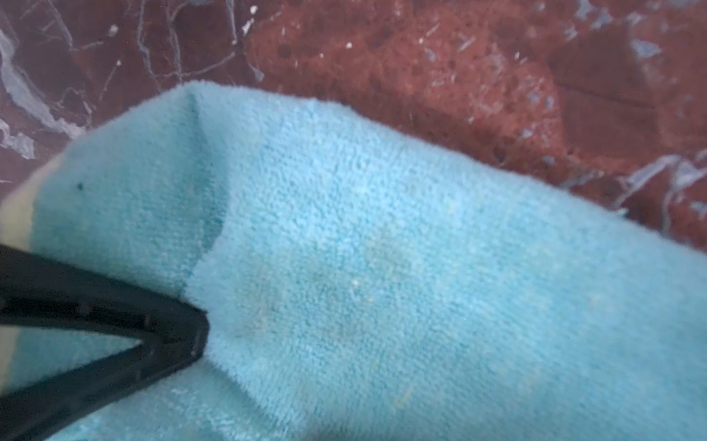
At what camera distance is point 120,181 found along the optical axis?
0.103m

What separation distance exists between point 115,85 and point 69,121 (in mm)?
25

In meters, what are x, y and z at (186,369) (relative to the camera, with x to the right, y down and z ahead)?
(-0.047, 0.040, 0.107)

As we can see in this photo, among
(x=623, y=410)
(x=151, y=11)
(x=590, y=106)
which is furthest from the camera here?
(x=151, y=11)

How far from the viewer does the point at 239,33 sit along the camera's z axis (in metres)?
0.136

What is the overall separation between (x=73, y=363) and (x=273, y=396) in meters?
0.049

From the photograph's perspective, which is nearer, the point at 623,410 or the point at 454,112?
the point at 623,410

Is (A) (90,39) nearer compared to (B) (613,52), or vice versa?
(B) (613,52)

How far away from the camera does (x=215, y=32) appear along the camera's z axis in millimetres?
139

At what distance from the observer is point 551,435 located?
79 mm

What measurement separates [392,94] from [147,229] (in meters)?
0.076

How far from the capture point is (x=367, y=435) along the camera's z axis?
0.092 metres

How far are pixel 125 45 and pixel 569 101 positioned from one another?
151 mm

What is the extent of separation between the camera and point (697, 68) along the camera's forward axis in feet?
0.306

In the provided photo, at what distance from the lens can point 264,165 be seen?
10.4 cm

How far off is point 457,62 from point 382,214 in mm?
48

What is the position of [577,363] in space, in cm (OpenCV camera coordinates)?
(4.8, 2.9, 8.0)

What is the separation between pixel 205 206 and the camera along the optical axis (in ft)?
0.358

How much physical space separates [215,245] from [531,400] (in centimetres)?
8.7

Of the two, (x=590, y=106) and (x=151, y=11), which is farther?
(x=151, y=11)

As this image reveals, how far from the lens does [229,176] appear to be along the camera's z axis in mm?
108

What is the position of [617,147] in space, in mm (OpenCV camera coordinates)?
(64, -16, 95)

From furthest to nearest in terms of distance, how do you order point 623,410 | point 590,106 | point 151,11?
point 151,11 → point 590,106 → point 623,410
